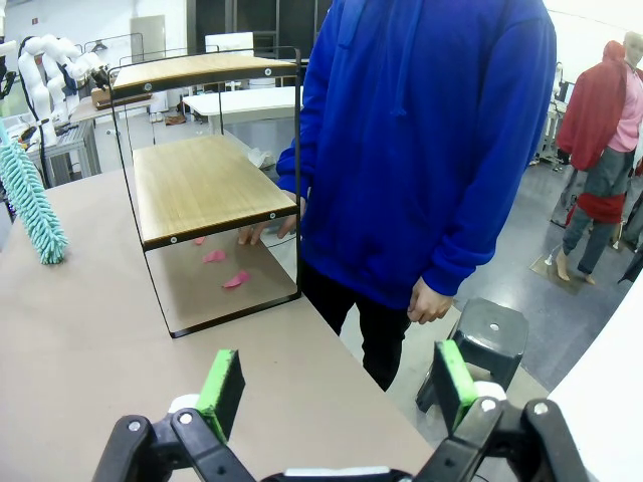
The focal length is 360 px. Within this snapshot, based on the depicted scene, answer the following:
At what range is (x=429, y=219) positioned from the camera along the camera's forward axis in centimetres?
55.2

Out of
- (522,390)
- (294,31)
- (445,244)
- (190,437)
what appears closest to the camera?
(190,437)

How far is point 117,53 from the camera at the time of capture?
4796 mm

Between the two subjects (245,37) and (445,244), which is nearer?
(445,244)

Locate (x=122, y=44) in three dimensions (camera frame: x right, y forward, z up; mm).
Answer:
(-3386, 4768, 3485)

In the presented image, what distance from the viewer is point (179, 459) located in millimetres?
100

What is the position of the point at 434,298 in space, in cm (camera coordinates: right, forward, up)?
(17.9, 55.5, -7.7)

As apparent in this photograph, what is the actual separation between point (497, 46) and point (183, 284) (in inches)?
23.64

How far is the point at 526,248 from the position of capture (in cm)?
218.6

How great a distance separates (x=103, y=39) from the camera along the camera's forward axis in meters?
4.53

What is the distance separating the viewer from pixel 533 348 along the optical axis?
4.786 feet

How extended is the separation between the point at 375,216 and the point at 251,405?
1.176 feet

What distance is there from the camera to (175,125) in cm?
458.3

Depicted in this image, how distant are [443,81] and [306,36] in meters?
7.87

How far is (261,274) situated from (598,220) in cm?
200.8

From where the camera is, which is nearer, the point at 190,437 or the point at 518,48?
the point at 190,437

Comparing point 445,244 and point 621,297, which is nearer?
point 445,244

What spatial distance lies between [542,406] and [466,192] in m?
0.46

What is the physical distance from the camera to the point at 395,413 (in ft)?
1.29

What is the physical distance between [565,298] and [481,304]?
3.206 ft

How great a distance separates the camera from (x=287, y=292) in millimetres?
576

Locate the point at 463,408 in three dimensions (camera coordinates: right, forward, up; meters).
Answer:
(0.048, 0.110, -0.054)

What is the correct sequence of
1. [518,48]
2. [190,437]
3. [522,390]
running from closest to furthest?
[190,437] < [518,48] < [522,390]
